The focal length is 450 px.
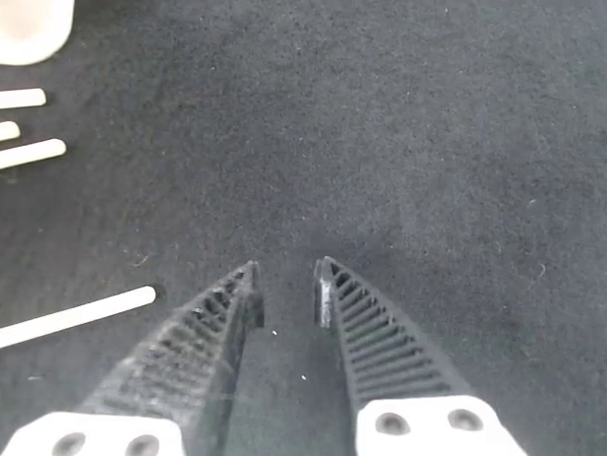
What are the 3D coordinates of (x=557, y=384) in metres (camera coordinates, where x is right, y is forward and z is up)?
(0.089, 0.161, -0.055)

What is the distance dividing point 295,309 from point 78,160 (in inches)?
3.78

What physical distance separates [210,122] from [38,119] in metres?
0.062

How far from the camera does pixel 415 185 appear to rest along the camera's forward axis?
6.79 inches

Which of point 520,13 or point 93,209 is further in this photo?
point 520,13

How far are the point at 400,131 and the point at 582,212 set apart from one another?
7.7 centimetres

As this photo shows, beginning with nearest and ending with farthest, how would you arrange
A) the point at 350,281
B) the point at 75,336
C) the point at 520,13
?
the point at 350,281, the point at 75,336, the point at 520,13

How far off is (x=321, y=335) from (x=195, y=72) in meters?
0.111

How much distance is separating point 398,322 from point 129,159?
0.379ft

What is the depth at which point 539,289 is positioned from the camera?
6.62 inches

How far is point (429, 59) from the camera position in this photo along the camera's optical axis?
185mm

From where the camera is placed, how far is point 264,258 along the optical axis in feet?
0.528

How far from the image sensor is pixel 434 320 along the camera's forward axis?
0.162 metres

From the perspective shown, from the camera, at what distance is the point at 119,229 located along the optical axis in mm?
158

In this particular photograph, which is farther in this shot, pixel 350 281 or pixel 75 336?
pixel 75 336

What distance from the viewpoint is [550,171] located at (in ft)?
0.587

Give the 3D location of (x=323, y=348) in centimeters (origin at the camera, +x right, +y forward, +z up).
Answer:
(0.7, 15.6, -4.2)

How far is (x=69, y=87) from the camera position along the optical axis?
16.8cm

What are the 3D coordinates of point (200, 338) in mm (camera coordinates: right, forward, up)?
(-23, 101, -25)

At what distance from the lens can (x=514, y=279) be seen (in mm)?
168

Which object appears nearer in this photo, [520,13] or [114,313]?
[114,313]

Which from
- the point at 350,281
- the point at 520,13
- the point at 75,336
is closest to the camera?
the point at 350,281

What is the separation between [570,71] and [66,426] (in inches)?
8.47
